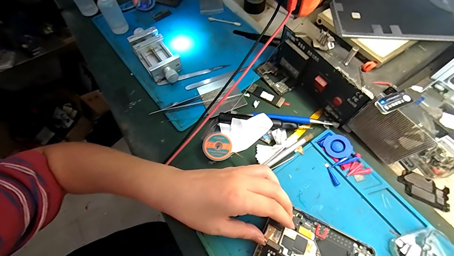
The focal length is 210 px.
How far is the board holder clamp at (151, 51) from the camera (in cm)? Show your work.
Edge pixels: (137, 28), (176, 81)
Physical size ~ 12.3 cm
Size in pixels = sqrt((176 - 137)**2 + (81 - 28)**2) = 66 px
Distance = focal length * physical size / size in pixels = 210 * 12.3 / 66 = 39.1 cm
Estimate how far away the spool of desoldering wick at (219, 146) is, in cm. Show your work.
Edge pixels: (202, 146), (232, 146)
Physical size ~ 4.6 cm
Size in pixels = 232 - 202 = 30 px
Distance = focal length * physical size / size in pixels = 210 * 4.6 / 30 = 32.2 cm
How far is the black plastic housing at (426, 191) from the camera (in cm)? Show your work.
Edge pixels: (397, 177), (448, 200)
Physical size ~ 7.8 cm
Size in pixels = sqrt((448 - 397)**2 + (200 - 177)**2) = 56 px
Distance = focal length * physical size / size in pixels = 210 * 7.8 / 56 = 29.2 cm
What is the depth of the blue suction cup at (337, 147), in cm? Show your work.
Edge pixels: (323, 146), (352, 146)
Physical size ~ 4.3 cm
Size in pixels = 352 - 323 = 29 px
Distance = focal length * physical size / size in pixels = 210 * 4.3 / 29 = 31.1 cm
